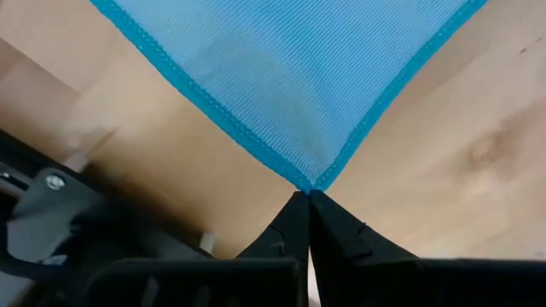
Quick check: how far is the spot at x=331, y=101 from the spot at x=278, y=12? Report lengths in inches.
1.9 in
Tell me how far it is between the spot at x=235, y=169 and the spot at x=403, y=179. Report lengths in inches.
4.4 in
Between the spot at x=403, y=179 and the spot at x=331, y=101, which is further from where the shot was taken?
the spot at x=403, y=179
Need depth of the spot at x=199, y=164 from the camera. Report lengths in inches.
7.0 in
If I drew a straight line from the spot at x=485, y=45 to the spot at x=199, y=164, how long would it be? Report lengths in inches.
6.8 in
